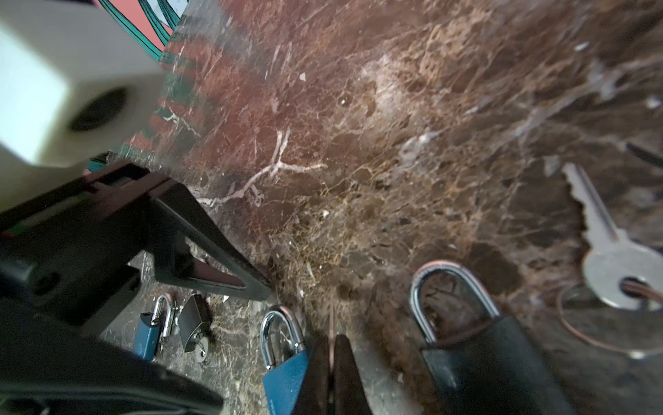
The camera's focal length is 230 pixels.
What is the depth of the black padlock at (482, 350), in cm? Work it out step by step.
True size ≈ 3.1 cm
Opposite edges: (433, 380), (520, 327)
Size in the image = √((520 − 433)² + (380 − 327)²) = 102 px
Depth = focal length × true size ÷ size in the image = 230 × 3.1 ÷ 102 = 7.0 cm
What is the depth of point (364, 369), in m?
0.104
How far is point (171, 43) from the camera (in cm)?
41.1
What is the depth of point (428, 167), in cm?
10.0
